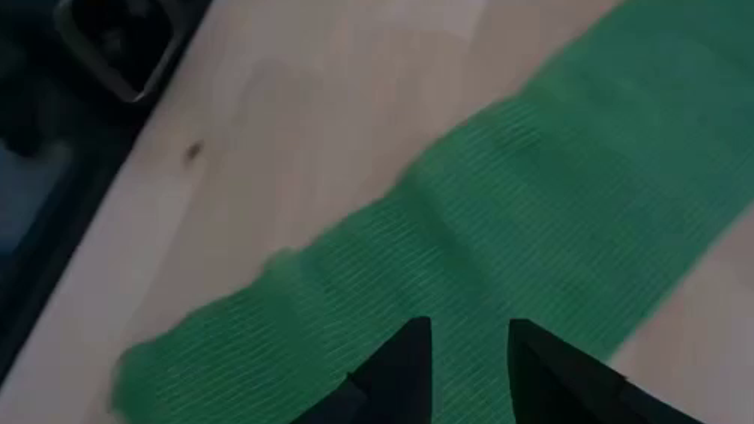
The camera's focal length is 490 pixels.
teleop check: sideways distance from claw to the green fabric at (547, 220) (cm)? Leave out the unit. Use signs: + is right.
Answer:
3.6
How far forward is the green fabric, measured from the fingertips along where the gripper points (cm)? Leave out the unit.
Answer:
7.9
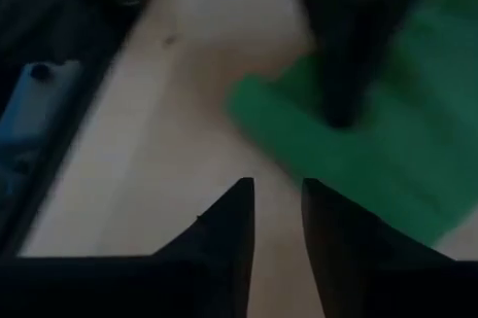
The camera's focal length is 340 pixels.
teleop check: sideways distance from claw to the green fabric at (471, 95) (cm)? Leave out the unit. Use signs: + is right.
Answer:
9.0
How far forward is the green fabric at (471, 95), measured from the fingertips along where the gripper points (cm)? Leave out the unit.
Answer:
5.0
